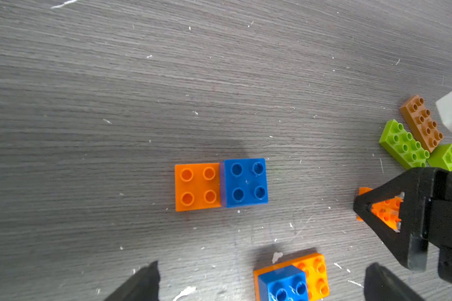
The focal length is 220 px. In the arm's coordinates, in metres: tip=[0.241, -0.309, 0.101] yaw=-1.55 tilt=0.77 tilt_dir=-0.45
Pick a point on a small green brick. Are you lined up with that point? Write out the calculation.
Small green brick: at (446, 157)
Going straight down, the gripper lands at: (211, 247)
Gap right in the picture: about 0.279 m
Gap up in the picture: about 0.081 m
Picture right, in the arm's axes = (cos(yaw), sin(yaw)) = (cos(-1.55), sin(-1.55)) = (0.021, -1.000)
Picture up, in the arm's axes = (-sin(yaw), cos(yaw)) = (1.000, 0.021)
Move = gap right * picture right + gap up * picture up = 0.279 * (0.021, -1.000) + 0.081 * (1.000, 0.021) = (0.087, -0.277) m
Target = tip + move = (0.241, -0.309) + (0.087, -0.277) = (0.328, -0.586) m
Distance to move = sqrt(0.087^2 + (-0.277)^2) = 0.290 m
Lined up (within 0.02 m)? 0.290 >= 0.02, so no
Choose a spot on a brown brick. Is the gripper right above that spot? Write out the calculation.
Brown brick: at (421, 122)
Going straight down, the gripper lands at: (211, 247)
Gap right in the picture: about 0.247 m
Gap up in the picture: about 0.120 m
Picture right, in the arm's axes = (cos(yaw), sin(yaw)) = (cos(-1.55), sin(-1.55)) = (0.021, -1.000)
Picture up, in the arm's axes = (-sin(yaw), cos(yaw)) = (1.000, 0.021)
Move = gap right * picture right + gap up * picture up = 0.247 * (0.021, -1.000) + 0.120 * (1.000, 0.021) = (0.125, -0.244) m
Target = tip + move = (0.241, -0.309) + (0.125, -0.244) = (0.366, -0.553) m
Distance to move = sqrt(0.125^2 + (-0.244)^2) = 0.274 m
Lined up (within 0.02 m)? 0.274 >= 0.02, so no
